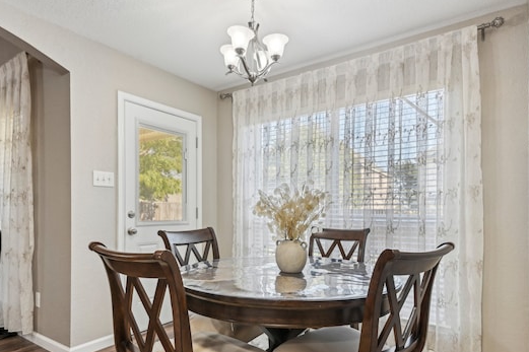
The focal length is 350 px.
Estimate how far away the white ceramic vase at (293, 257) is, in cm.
186.3
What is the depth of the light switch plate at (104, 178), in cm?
284.4
